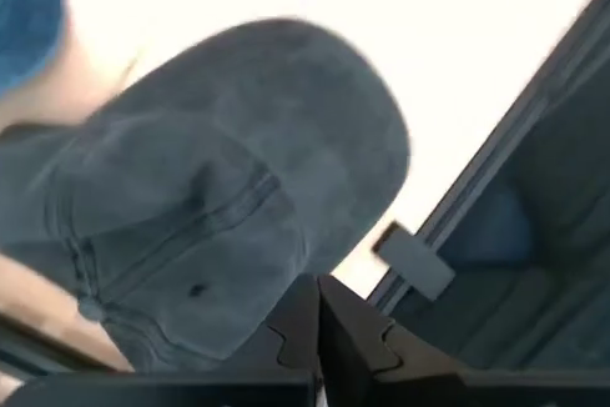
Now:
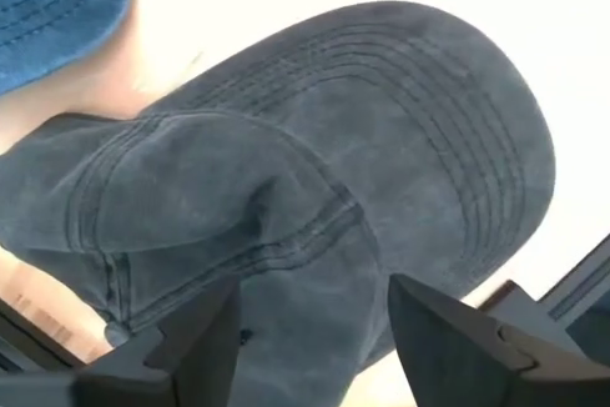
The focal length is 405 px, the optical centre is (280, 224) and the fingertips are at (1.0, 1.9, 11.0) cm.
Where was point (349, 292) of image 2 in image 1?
[276, 240]
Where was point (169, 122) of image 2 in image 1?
[117, 125]
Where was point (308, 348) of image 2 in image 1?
[249, 286]
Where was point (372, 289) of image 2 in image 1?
[292, 236]
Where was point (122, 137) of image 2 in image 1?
[80, 141]
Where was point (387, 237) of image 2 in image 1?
[299, 196]
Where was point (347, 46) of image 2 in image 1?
[252, 55]
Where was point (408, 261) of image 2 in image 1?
[315, 215]
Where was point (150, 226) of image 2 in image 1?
[116, 210]
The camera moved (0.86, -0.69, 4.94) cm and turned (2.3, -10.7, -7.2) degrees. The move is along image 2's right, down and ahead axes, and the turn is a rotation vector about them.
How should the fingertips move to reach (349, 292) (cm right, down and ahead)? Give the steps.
Match in image 1: (276, 240)
Lens distortion: small
With the camera's turn undone = (276, 240) rotated by (-2.3, 10.7, 7.2) degrees = (349, 261)
Shift in y = 261 - 292 = -31 px
Pixels from centre = 261 - 224 = 37 px
Depth = (focal length · move down - pixels from centre · move ahead) / shift = (405 · (-0.69) - 37 · 4.94) / (-31) = (-279.45 - 182.78) / (-31) = -462.23 / (-31) = 14.9 cm
Right of the camera = (x - centre x) · depth / focal length = (349 - 280) · 14.9 / 405 = 2.5 cm
Down from the camera = (y - centre y) · depth / focal length = (292 - 224) · 14.9 / 405 = 2.5 cm
Offset = (right, down, depth) - fingertips = (2.5, 2.5, 14.9) - (1.0, 1.9, 11.0) = (1.5, 0.6, 3.9) cm
Between the fingers? no
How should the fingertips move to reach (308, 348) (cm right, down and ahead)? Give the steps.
Match in image 1: (249, 286)
Lens distortion: small
With the camera's turn undone = (249, 286) rotated by (-2.3, 10.7, 7.2) degrees = (316, 303)
Shift in y = 303 - 348 = -45 px
Pixels from centre = 303 - 224 = 79 px
Depth = (focal length · move down - pixels from centre · move ahead) / shift = (405 · (-0.69) - 79 · 4.94) / (-45) = (-279.45 - 390.26) / (-45) = -669.71 / (-45) = 14.9 cm
Right of the camera = (x - centre x) · depth / focal length = (308 - 280) · 14.9 / 405 = 1.0 cm
Down from the camera = (y - centre y) · depth / focal length = (348 - 224) · 14.9 / 405 = 4.6 cm
Offset = (right, down, depth) - fingertips = (1.0, 4.6, 14.9) - (1.0, 1.9, 11.0) = (0.0, 2.7, 3.9) cm
Between the fingers? no
